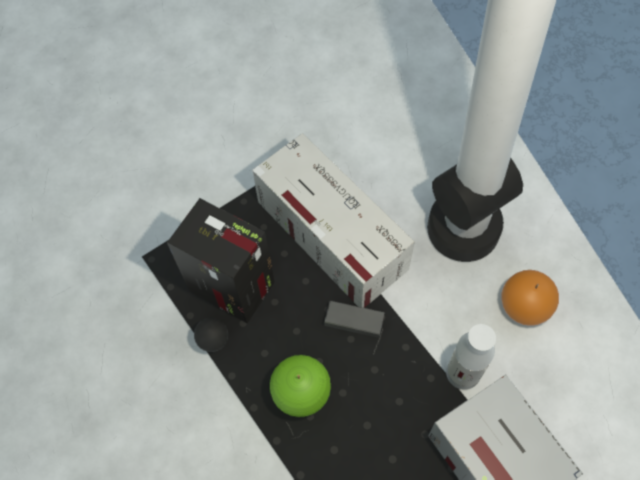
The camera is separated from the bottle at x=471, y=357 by 86.0 cm.
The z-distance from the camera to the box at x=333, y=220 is 96.2 cm.
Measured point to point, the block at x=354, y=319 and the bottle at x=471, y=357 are 17.8 cm apart.
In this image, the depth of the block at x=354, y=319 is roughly 98.3 cm.
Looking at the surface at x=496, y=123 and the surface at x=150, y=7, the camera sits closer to the surface at x=496, y=123.
